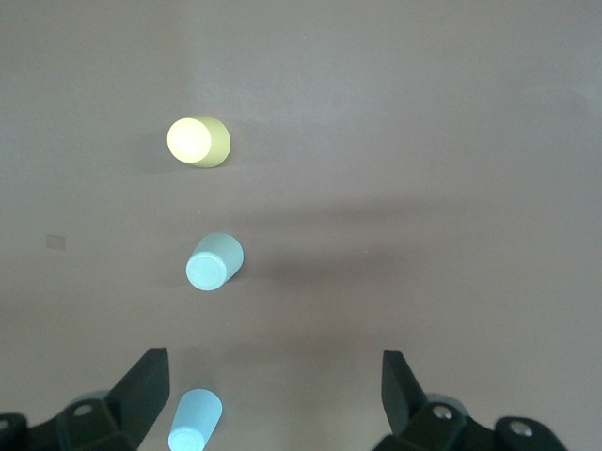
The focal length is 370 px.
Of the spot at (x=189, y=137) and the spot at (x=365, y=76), the spot at (x=189, y=137) is higher.
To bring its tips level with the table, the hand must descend 40.9cm.
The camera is 55.8cm above the table.
